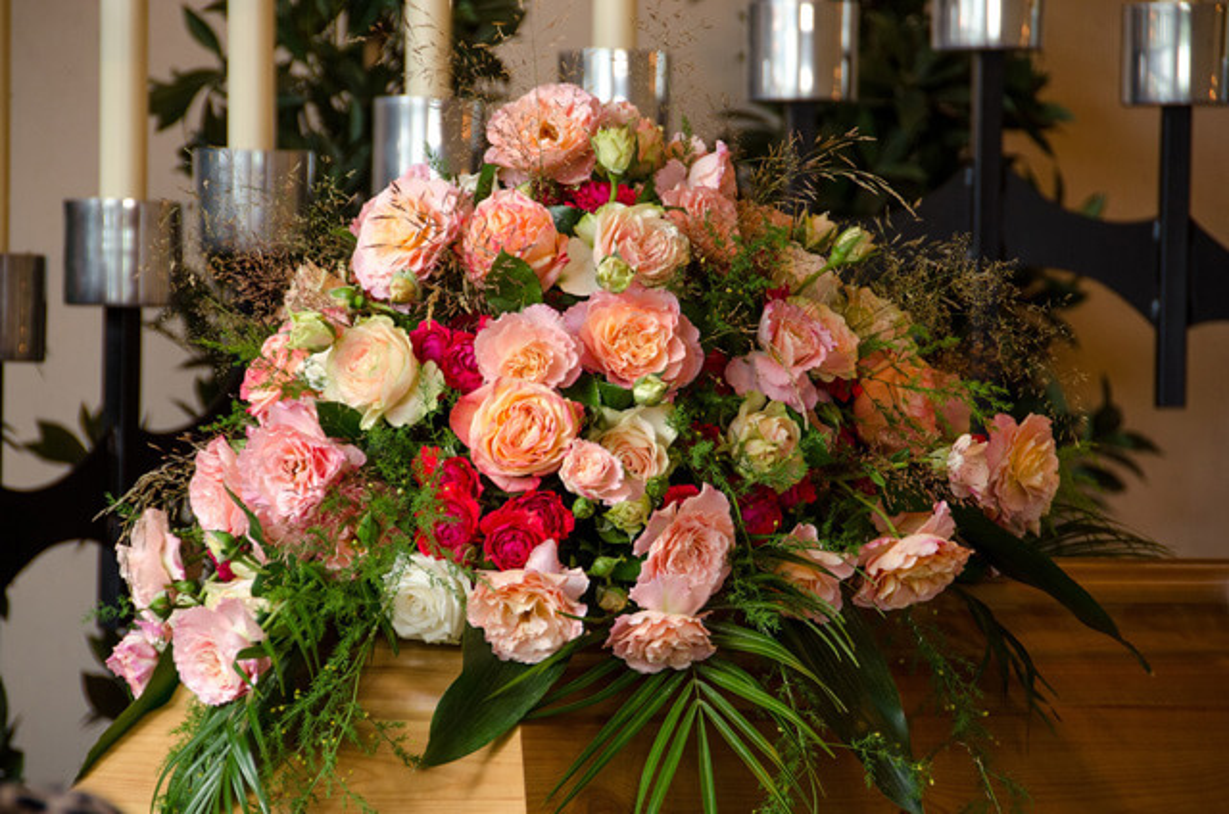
Query: Tell me: the black metal rod @ x=1172, y=256 or the candle holder @ x=250, y=198, which is nearer the camera?
Result: the candle holder
Query: Guess how far the green leaf @ x=1036, y=573 is from the lens. Use feet.
Result: around 4.4 feet
Query: Please tell me how long the black metal rod @ x=1172, y=256 is. Use feet.
Result: around 0.8 feet
Query: Let me know whether the black metal rod @ x=1172, y=256 exceeds 0.2 feet in width. Write 1 for yes and 0 for no.
Result: 0
Query: Exceeds 0.15 feet in width: the candle holder @ x=250, y=198? Write 1 for yes and 0 for no.
Result: 1
Query: distance from camera to the peach rose @ x=636, y=336 (feet)?
Result: around 4.0 feet
